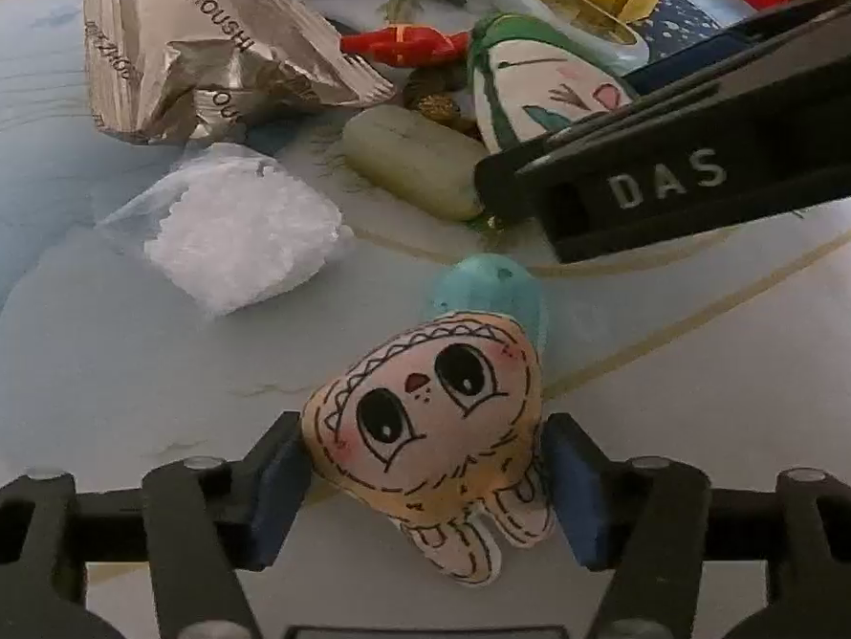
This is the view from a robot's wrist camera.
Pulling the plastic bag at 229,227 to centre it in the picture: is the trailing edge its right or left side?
left

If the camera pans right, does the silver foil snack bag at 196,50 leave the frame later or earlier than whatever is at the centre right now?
earlier

